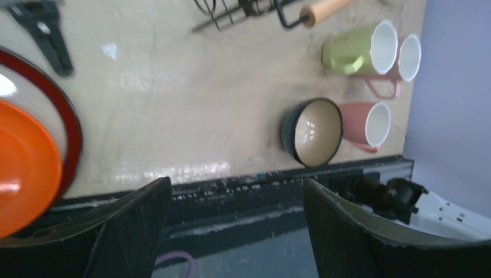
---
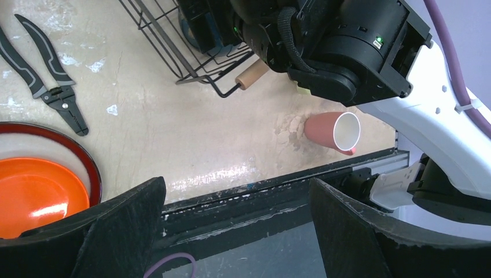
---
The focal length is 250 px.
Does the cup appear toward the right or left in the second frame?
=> right
